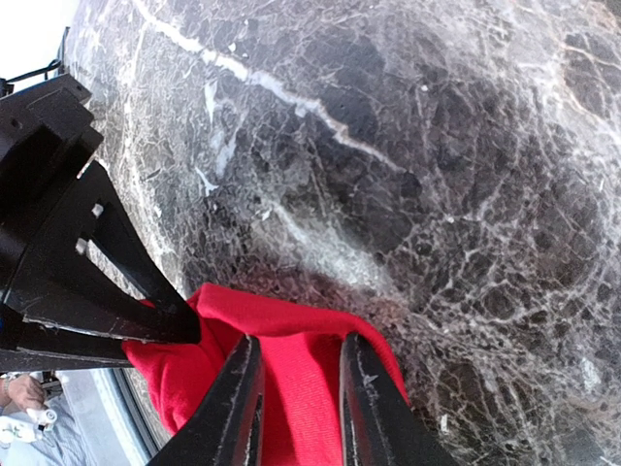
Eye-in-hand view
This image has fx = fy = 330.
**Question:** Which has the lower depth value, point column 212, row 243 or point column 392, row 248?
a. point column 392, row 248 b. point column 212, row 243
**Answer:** a.

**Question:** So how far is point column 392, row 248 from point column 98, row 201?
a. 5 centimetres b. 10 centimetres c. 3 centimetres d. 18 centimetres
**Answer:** b.

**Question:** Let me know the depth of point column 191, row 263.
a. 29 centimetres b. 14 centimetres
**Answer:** b.

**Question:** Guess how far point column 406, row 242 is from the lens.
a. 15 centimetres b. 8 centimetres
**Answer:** b.

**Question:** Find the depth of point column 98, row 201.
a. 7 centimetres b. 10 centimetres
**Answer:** b.

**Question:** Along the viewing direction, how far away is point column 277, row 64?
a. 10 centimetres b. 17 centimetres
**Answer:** a.

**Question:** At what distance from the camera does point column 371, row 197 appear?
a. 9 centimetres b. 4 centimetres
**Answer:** a.

